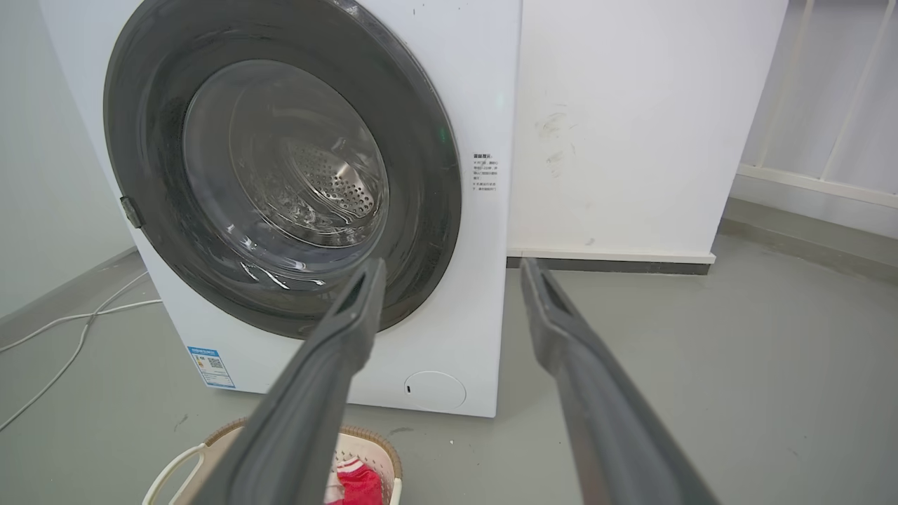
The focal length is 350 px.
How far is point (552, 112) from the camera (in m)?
0.94
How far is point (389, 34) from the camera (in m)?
0.34
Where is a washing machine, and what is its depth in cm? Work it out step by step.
Pixel: (297, 120)
Endpoints: (121, 208), (507, 208)
Size in the image = 507 - 121 = 386 px
Real size ≈ 54.4 cm
Depth = focal length * real size / size in the image = 350 * 54.4 / 386 = 49.3 cm
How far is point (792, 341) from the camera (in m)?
0.82
